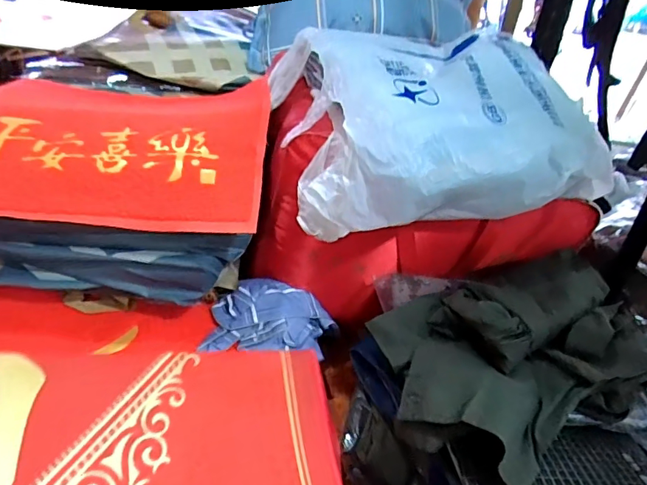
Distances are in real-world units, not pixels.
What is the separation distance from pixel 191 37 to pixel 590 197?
3.427 ft

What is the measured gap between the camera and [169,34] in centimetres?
126.7

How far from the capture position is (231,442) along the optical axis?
463 millimetres

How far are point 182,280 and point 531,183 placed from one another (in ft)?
1.896

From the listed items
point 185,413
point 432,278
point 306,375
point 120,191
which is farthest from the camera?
point 432,278

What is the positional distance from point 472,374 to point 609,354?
213mm

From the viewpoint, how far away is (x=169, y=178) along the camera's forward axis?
752mm

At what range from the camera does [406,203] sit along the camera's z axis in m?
0.689

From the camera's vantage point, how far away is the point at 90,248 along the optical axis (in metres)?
0.769

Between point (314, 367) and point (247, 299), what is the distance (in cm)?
36.7

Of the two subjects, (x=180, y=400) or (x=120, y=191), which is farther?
(x=120, y=191)

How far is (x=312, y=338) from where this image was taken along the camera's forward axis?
0.864m

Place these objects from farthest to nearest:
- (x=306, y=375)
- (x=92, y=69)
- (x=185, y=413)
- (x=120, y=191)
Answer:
(x=92, y=69), (x=120, y=191), (x=306, y=375), (x=185, y=413)

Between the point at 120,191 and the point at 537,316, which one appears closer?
the point at 537,316

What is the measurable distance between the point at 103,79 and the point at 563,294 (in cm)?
112.0

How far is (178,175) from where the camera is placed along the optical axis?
75.4 centimetres

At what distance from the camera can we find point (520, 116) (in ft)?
2.361

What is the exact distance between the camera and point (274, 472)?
18.36 inches

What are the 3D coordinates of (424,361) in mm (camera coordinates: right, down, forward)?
(133, 156, 611)

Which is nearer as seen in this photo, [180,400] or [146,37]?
[180,400]

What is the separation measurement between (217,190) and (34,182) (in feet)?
0.911

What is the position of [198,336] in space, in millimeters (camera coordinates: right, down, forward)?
(-226, 170, 844)

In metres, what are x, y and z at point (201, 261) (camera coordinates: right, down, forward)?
(-0.208, 0.033, 0.795)
